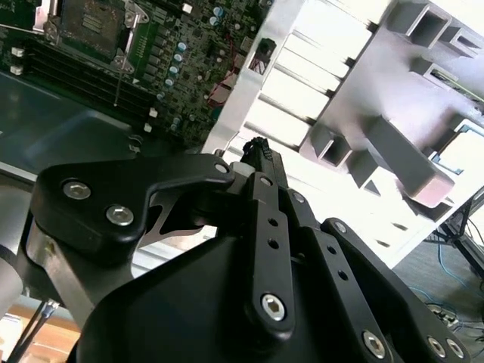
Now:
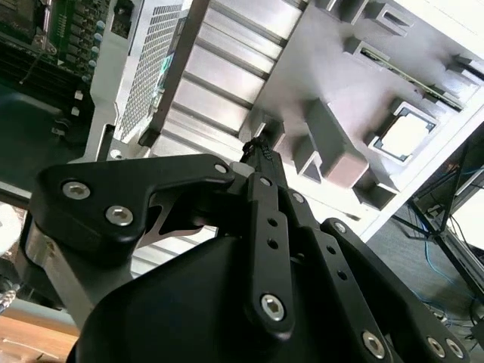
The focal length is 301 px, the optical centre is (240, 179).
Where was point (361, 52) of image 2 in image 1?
[431, 73]
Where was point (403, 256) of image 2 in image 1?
[416, 259]
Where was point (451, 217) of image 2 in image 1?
[468, 221]
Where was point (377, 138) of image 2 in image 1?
[435, 153]
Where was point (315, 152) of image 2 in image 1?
[380, 168]
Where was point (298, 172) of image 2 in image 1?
[359, 186]
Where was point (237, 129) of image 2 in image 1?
[298, 144]
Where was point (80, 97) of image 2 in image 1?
[155, 115]
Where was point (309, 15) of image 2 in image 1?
[380, 37]
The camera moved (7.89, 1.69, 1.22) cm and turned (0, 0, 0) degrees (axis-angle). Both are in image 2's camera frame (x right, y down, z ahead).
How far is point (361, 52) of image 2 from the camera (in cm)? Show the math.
Match in image 1: (431, 73)
Lens distortion: small
With the camera's turn undone = (431, 73) rotated by (0, 0, 0) degrees = (431, 73)
Disparity in x = 431 − 361 = 70 px
Pixels from centre = 431 − 240 = 191 px
Depth = (focal length × move right − pixels from centre × move ahead) ÷ disparity = (301 × 7.89 − 191 × 1.22) ÷ 70 = (2374.89 − 233.02) ÷ 70 = 2141.87 ÷ 70 = 30.6 cm
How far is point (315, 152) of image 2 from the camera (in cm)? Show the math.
Match in image 1: (380, 168)
Lens distortion: small
With the camera's turn undone = (380, 168) rotated by (0, 0, 0) degrees = (380, 168)
Disparity in x = 380 − 315 = 65 px
Pixels from centre = 380 − 240 = 140 px
Depth = (focal length × move right − pixels from centre × move ahead) ÷ disparity = (301 × 7.89 − 140 × 1.22) ÷ 65 = (2374.89 − 170.8) ÷ 65 = 2204.09 ÷ 65 = 33.9 cm
